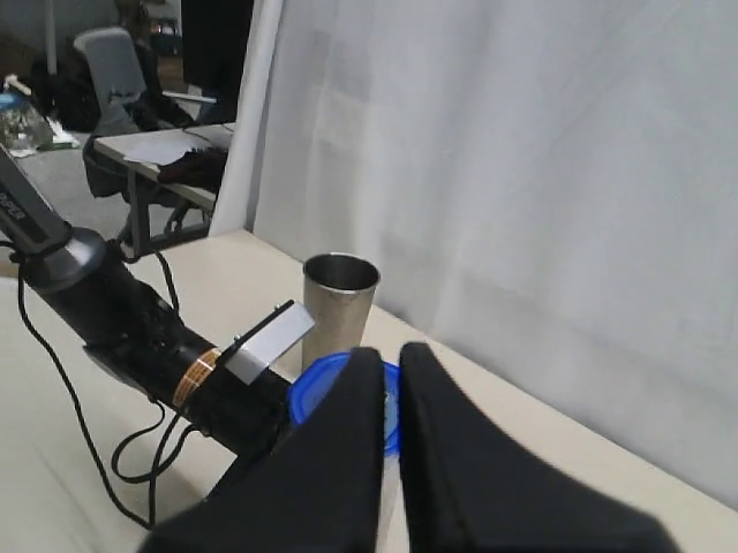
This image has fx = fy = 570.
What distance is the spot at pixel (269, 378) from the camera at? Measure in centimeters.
43.2 centimeters.
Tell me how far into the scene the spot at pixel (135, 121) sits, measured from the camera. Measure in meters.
2.155 meters.
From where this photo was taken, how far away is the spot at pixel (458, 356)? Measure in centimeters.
80.6 centimeters.
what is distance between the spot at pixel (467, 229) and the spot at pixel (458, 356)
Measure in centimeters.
18.7 centimeters.
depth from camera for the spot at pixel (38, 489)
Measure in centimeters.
50.8 centimeters.
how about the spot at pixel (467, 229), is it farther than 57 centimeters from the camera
Yep.
